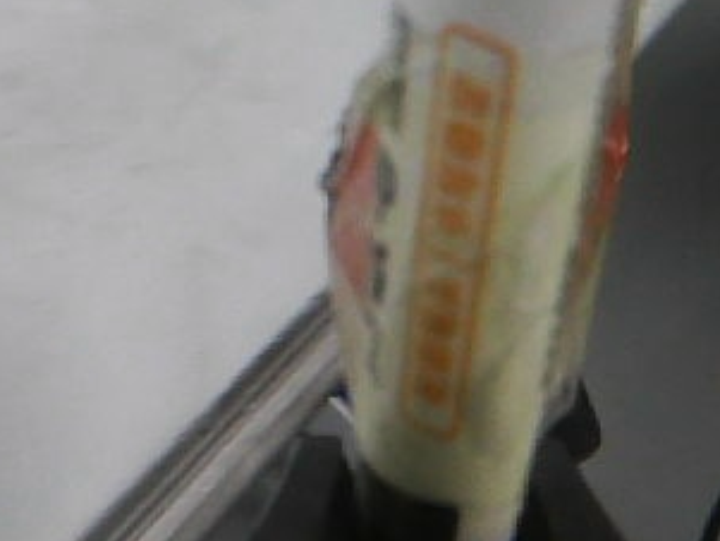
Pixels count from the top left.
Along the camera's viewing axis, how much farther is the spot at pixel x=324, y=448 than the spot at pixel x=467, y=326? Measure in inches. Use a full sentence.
Along the viewing axis, the spot at pixel x=324, y=448 lies beyond the spot at pixel x=467, y=326 by 1.0in.

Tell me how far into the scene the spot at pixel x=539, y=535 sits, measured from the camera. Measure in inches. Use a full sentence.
In camera coordinates, the spot at pixel x=539, y=535 has a depth of 3.7in.

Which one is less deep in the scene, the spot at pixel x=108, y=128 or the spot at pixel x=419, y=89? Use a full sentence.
In the comparison between the spot at pixel x=108, y=128 and the spot at pixel x=419, y=89, the closer to the camera is the spot at pixel x=419, y=89.

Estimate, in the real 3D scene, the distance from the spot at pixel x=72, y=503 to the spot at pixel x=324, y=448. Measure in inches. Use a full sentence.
A straight line from the spot at pixel x=72, y=503 to the spot at pixel x=324, y=448 would be 4.3in long.

